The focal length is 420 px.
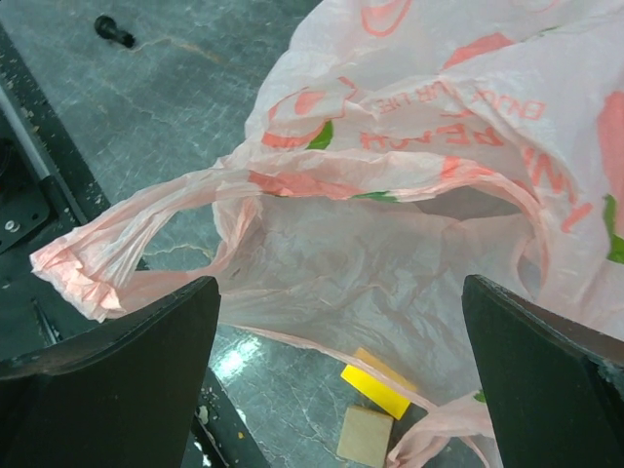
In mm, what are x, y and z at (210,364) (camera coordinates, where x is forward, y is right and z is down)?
(336, -79, 102)

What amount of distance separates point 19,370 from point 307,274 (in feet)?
0.820

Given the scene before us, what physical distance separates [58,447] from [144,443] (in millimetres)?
30

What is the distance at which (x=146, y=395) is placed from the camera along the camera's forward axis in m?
0.098

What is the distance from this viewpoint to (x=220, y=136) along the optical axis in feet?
1.325

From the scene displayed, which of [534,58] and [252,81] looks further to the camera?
[252,81]

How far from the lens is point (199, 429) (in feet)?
1.079

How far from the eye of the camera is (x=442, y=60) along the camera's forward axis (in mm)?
244

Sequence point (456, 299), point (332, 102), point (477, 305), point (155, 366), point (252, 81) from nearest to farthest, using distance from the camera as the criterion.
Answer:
point (155, 366) → point (477, 305) → point (332, 102) → point (456, 299) → point (252, 81)

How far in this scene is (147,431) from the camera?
9.8 cm

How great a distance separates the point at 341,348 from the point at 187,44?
13.92 inches

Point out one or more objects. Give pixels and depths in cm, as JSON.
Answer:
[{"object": "yellow cube", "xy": [377, 387], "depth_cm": 28.7}, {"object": "tan cube", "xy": [365, 436], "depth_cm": 26.6}]

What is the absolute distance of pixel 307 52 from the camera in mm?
314

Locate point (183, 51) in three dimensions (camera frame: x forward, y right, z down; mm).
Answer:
(451, -133, -191)

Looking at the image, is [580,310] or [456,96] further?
[456,96]

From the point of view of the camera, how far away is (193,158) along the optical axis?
40.3 centimetres

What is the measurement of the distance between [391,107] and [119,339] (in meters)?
0.172

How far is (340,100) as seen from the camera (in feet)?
0.784
